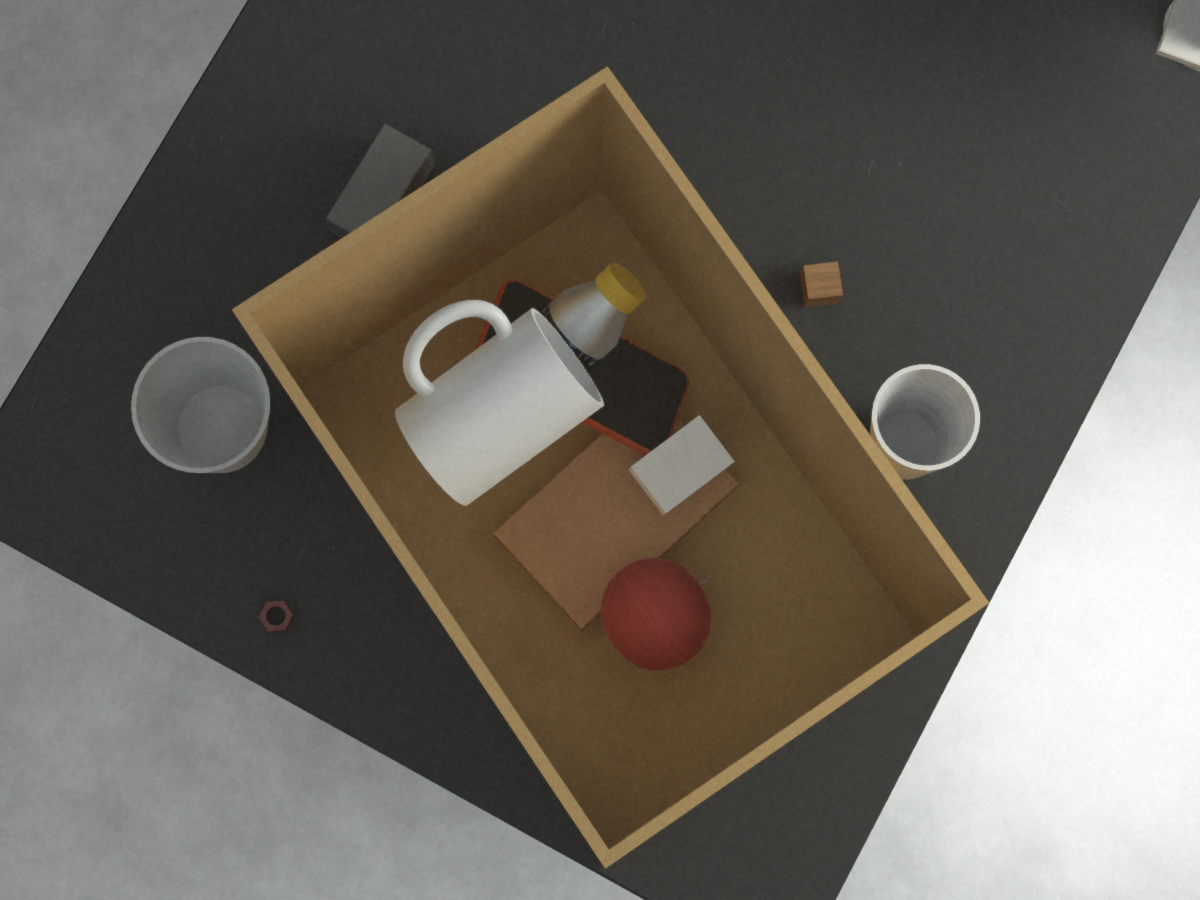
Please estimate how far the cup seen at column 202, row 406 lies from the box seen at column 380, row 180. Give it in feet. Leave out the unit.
0.6
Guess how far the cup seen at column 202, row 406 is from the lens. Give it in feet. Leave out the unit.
4.9
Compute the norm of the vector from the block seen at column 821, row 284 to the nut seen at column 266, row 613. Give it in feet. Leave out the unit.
1.4
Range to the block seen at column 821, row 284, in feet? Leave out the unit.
4.9
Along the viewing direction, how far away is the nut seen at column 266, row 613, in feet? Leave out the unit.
4.8
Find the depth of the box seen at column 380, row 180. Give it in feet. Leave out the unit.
4.9
